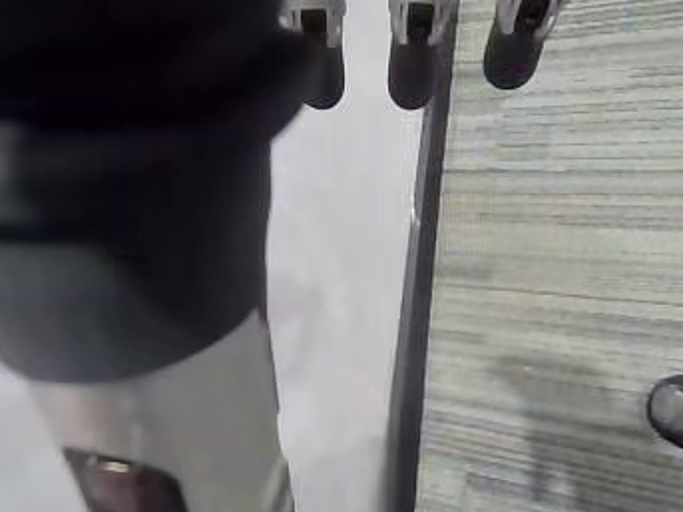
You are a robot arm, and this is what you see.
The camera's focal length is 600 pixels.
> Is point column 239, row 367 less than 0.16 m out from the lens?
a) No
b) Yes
b) Yes
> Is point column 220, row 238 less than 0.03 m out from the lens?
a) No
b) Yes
a) No
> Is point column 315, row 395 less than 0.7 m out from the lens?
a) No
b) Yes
b) Yes
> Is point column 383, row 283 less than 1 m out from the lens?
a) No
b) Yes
b) Yes
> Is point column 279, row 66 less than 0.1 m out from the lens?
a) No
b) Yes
b) Yes
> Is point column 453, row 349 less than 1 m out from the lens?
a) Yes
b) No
a) Yes
